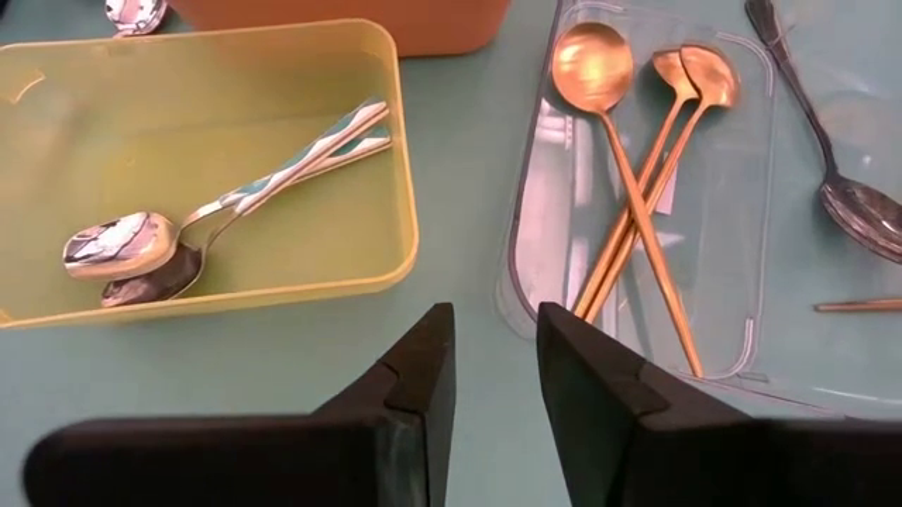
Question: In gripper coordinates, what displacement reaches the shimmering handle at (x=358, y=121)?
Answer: 6.0 cm left, 3.4 cm up, 16.0 cm forward

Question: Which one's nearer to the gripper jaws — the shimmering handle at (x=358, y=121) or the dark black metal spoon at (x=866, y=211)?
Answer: the shimmering handle

